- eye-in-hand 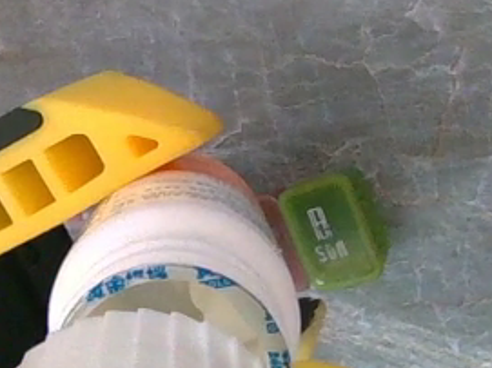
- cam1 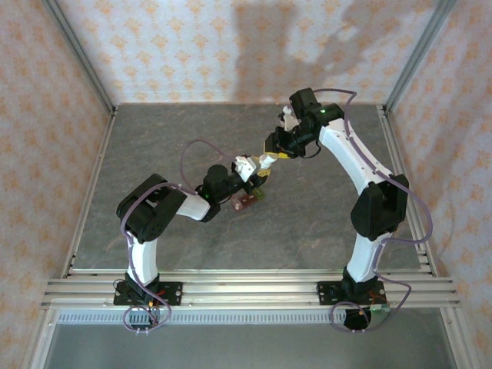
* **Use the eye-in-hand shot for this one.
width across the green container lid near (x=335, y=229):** 1.3 inches
